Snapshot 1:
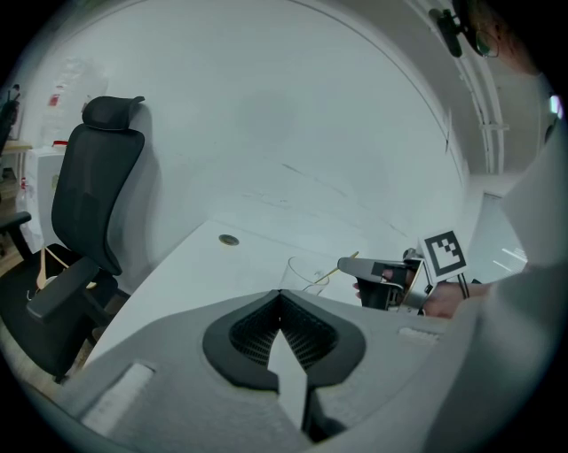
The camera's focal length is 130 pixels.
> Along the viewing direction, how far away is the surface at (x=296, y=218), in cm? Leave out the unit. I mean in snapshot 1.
57.0
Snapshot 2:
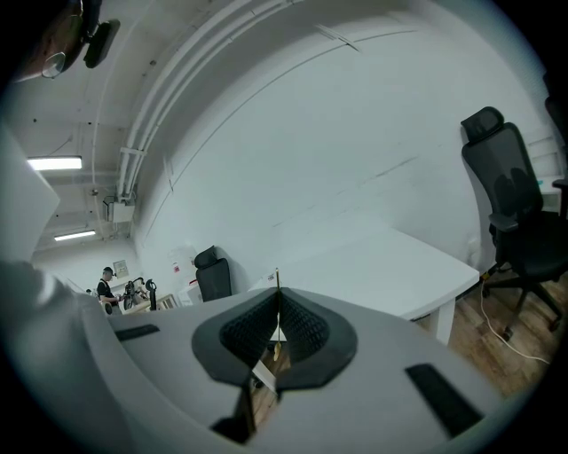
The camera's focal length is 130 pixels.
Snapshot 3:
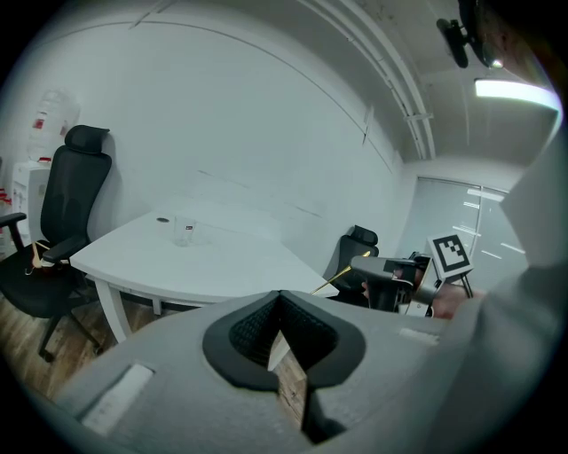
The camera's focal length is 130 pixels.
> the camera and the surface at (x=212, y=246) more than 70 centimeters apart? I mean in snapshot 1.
No
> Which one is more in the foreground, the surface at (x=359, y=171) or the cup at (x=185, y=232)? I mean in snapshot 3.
cup at (x=185, y=232)
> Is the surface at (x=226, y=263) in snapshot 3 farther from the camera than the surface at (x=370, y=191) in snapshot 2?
No
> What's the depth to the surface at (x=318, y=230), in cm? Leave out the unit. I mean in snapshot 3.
123.0
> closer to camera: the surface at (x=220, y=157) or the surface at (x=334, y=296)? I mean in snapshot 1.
surface at (x=334, y=296)
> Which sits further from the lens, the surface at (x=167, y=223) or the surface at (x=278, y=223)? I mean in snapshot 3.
surface at (x=278, y=223)
